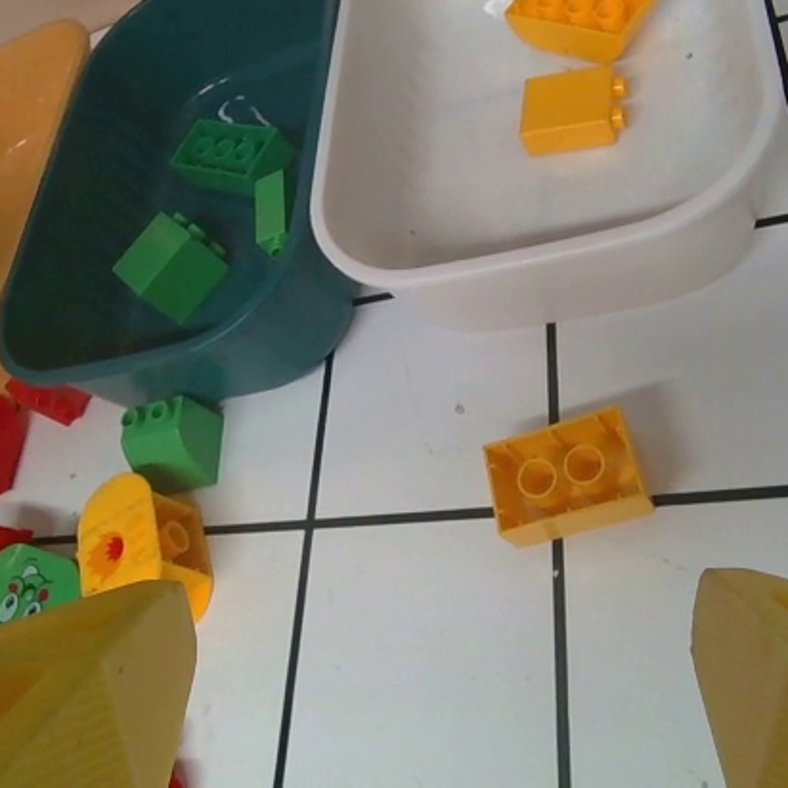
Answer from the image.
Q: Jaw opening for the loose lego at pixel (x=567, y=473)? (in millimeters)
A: 34 millimeters.
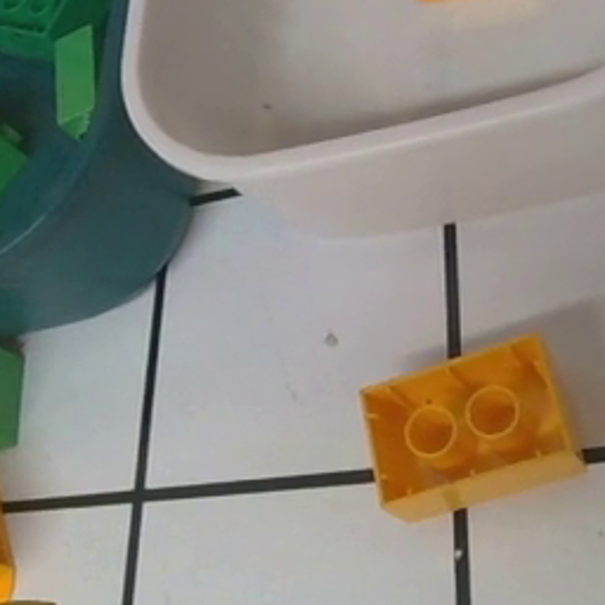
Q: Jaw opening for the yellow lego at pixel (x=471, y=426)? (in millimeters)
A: 48 millimeters.
